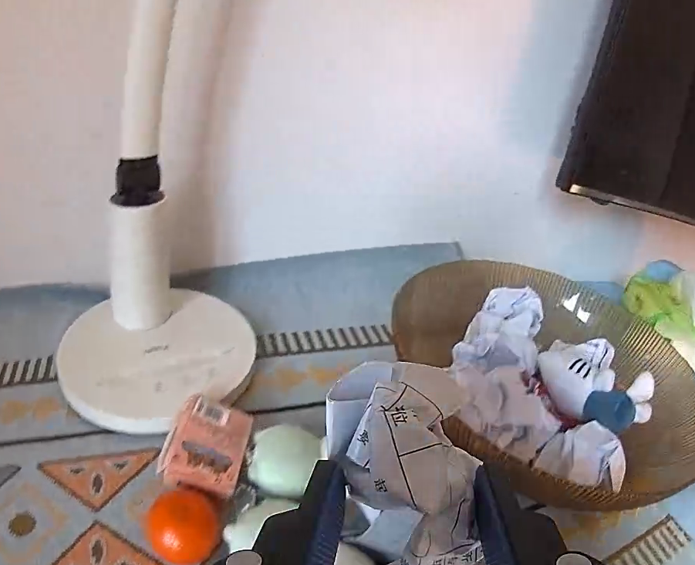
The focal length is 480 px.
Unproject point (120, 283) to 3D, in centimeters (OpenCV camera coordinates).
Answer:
(-16.7, -0.4, 32.1)

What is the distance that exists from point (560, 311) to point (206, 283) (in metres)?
0.33

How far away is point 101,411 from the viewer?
26.4 centimetres

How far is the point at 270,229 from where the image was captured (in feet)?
1.43

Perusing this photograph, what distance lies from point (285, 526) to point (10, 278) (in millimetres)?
404

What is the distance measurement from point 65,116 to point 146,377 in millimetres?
216

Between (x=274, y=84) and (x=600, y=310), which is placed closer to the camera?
(x=274, y=84)

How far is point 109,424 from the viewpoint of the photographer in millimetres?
265

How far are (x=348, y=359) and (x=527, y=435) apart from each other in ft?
0.55

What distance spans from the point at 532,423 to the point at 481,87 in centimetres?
32.8

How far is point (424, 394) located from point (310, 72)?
33.4 cm

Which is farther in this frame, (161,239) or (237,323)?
(237,323)

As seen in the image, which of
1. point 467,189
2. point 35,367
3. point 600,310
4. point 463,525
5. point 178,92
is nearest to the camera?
point 463,525

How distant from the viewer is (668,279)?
560 millimetres

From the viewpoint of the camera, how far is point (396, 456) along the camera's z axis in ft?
0.31

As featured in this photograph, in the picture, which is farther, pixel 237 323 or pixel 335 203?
pixel 335 203

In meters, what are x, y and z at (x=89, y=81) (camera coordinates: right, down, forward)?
(-0.203, -0.162, 0.308)

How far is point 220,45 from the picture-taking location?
13.17 inches

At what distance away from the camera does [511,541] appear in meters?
0.07

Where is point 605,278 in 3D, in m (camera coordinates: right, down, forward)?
(0.387, -0.016, 0.645)

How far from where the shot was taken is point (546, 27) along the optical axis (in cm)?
40.7

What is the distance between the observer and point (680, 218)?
0.47 meters

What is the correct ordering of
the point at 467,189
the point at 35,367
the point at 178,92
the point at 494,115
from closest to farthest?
1. the point at 35,367
2. the point at 178,92
3. the point at 494,115
4. the point at 467,189
